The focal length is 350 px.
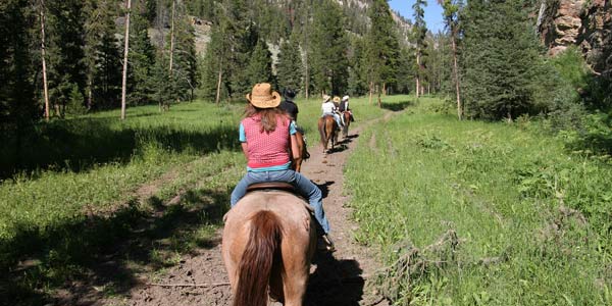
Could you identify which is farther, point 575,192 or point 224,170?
point 224,170

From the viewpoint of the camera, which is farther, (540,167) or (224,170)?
(224,170)

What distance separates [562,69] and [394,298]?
2846 centimetres

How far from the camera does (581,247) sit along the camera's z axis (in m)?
4.09

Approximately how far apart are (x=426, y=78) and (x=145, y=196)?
75.6m

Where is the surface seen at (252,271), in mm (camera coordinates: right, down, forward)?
(-386, 857, 2559)

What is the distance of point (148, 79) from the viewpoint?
37.4 m

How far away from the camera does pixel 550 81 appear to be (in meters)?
21.2

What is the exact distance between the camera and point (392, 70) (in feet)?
143

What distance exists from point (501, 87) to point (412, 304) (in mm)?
20802

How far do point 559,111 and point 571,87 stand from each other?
676cm

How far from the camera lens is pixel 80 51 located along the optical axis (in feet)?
134

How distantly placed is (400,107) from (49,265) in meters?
45.0

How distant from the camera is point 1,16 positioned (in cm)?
1456

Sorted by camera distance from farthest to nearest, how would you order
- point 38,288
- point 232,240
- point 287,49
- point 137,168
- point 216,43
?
point 287,49
point 216,43
point 137,168
point 38,288
point 232,240

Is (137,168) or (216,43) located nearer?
(137,168)

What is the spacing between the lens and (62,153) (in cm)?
1093

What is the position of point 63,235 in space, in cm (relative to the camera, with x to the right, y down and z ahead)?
(-377, 128, 552)

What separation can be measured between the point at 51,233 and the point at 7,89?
390 inches

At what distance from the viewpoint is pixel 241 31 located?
48.3 metres

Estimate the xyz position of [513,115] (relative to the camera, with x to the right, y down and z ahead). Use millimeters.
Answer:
(13370, -2398, 22844)

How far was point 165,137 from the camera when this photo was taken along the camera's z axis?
14.2m

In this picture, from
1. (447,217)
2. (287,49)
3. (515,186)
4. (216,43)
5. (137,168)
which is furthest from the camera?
(287,49)
